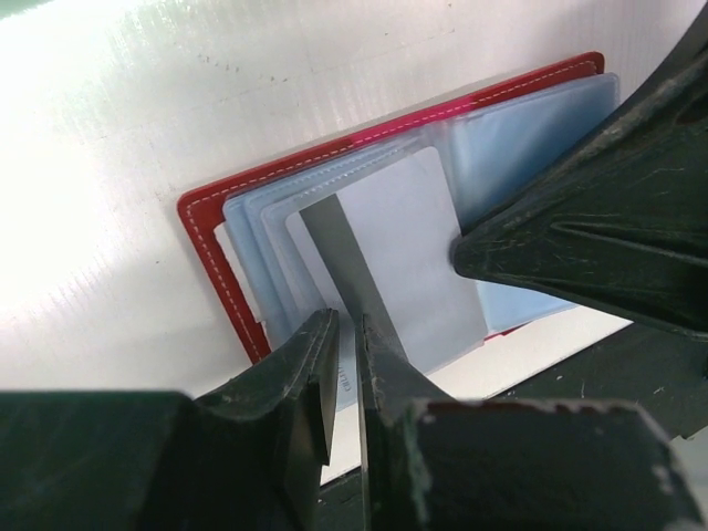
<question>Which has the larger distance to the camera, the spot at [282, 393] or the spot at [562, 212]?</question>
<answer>the spot at [562, 212]</answer>
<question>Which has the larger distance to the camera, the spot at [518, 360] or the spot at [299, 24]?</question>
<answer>the spot at [518, 360]</answer>
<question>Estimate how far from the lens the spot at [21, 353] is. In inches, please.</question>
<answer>Maybe 5.4 in.</answer>
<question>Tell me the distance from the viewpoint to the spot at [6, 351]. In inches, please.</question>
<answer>Its depth is about 5.3 in.</answer>
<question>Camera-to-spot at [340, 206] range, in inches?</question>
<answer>About 5.5 in from the camera.</answer>
